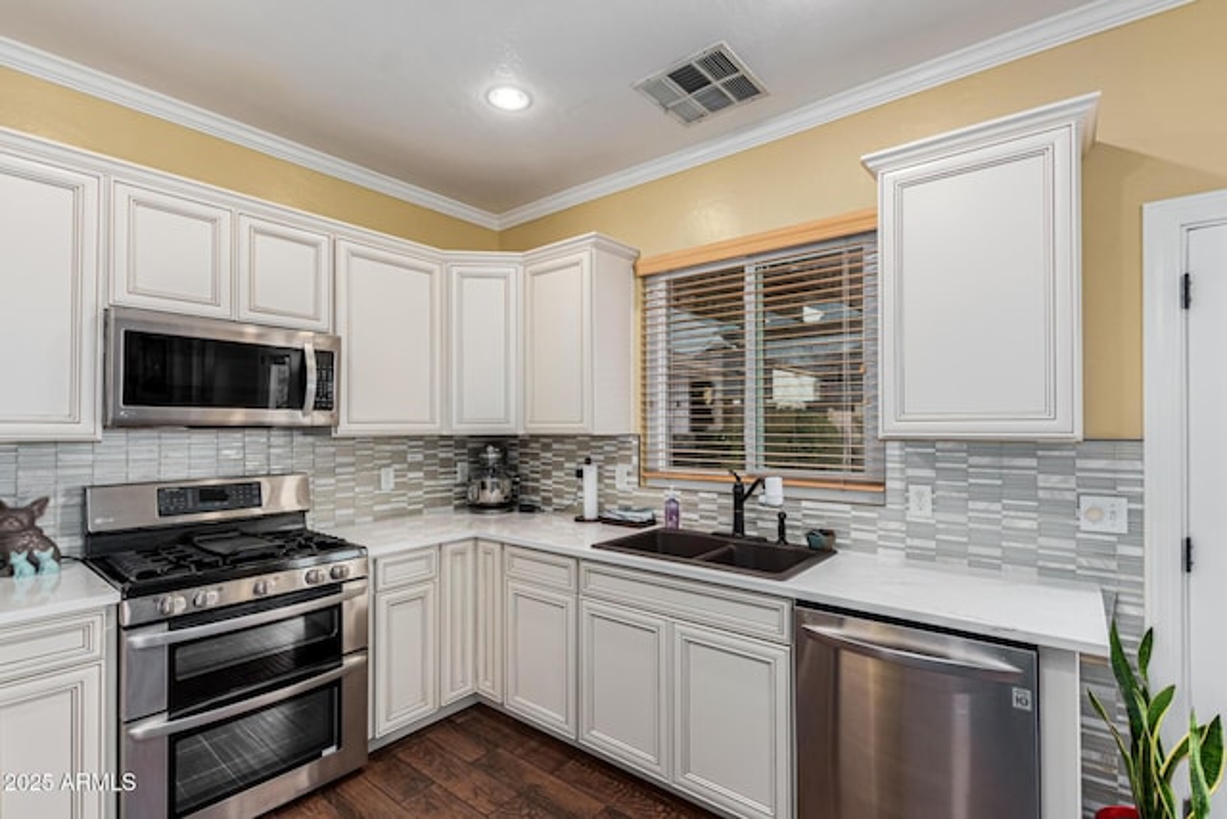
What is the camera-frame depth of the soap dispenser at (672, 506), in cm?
287.9
